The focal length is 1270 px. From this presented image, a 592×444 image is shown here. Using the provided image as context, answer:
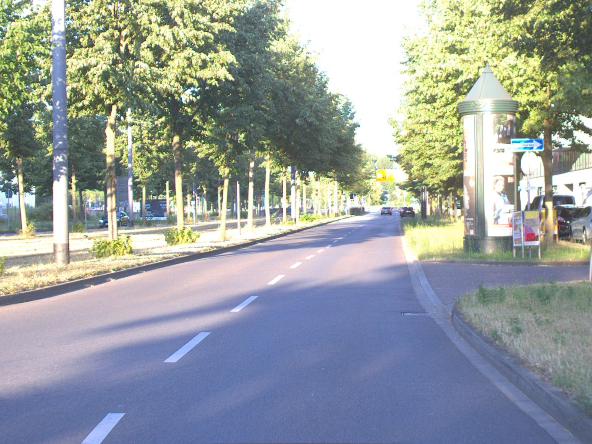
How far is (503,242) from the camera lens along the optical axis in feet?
117

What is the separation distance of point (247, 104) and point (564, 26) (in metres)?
21.6

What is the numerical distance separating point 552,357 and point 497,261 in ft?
64.5

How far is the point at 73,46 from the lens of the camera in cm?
2662

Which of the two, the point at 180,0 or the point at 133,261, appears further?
the point at 180,0

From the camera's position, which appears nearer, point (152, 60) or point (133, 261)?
point (133, 261)

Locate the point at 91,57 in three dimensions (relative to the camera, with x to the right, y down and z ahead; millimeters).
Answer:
(-4996, -3981, 30954)

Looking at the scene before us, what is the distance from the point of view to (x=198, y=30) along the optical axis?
31169 mm

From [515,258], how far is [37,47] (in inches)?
567

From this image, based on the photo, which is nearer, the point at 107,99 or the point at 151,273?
the point at 151,273

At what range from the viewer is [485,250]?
35872 mm

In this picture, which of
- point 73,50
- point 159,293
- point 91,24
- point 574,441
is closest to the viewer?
point 574,441

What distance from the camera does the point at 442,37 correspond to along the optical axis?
42.0 meters

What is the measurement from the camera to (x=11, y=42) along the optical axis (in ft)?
74.9

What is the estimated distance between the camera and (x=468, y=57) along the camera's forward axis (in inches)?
1509

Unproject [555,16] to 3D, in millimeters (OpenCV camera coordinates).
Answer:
(4303, -3378, 20971)

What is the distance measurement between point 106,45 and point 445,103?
1475cm

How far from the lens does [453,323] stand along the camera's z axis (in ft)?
55.1

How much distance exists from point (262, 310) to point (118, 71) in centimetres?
1362

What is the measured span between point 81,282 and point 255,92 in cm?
2263

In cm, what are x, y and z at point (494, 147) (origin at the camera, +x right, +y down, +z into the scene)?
(558, -209, 3569)

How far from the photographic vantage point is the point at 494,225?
117ft

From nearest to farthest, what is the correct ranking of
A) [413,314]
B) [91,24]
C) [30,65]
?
[413,314]
[30,65]
[91,24]
